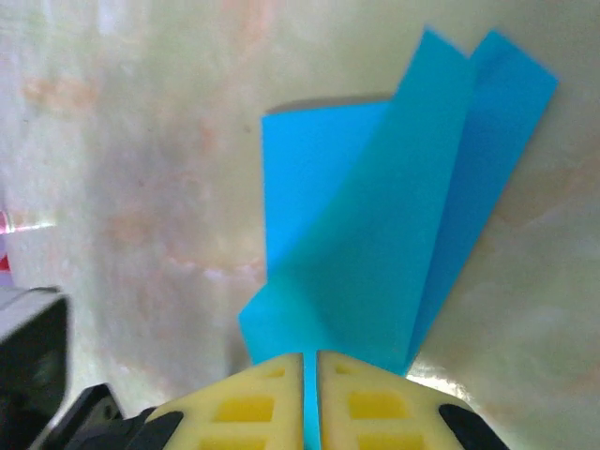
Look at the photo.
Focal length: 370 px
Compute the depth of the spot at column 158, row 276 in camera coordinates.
195 mm

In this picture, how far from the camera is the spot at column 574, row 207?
69 mm

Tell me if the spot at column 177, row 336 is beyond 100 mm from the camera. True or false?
true

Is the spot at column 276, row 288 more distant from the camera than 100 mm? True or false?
true

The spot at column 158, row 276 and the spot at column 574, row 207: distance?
183 mm

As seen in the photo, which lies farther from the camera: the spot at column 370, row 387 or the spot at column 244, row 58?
the spot at column 244, row 58

